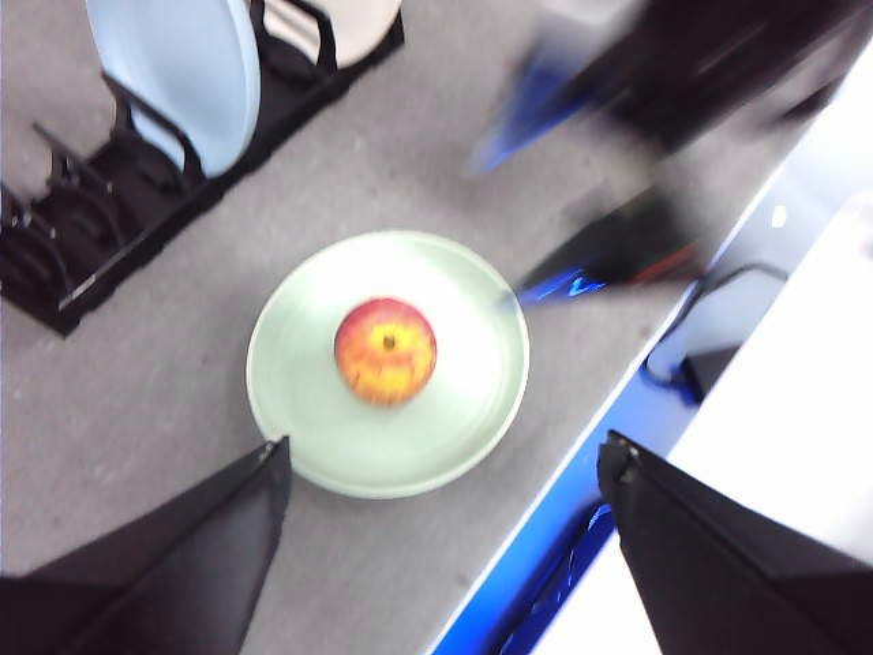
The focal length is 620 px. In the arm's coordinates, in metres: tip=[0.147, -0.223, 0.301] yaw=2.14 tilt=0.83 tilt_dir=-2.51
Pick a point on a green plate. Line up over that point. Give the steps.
Green plate: pixel (359, 449)
Where the gripper would land: (480, 582)
Gap right in the picture ≈ -0.081 m
Gap up in the picture ≈ 0.086 m
Picture right, in the arm's axes = (cos(yaw), sin(yaw)) = (cos(2.14), sin(2.14)) = (-0.539, 0.842)
Picture up, in the arm's axes = (-sin(yaw), cos(yaw)) = (-0.842, -0.539)
Move = gap right × picture right + gap up × picture up = -0.081 × (-0.539, 0.842) + 0.086 × (-0.842, -0.539) = (-0.029, -0.115) m
Goal = tip + move = (0.147, -0.223) + (-0.029, -0.115) = (0.118, -0.338) m
Distance to move = √((-0.029)² + (-0.115)²) = 0.119 m
Lined up before the move (within 0.02 m)? 0.119 ≥ 0.02, so no
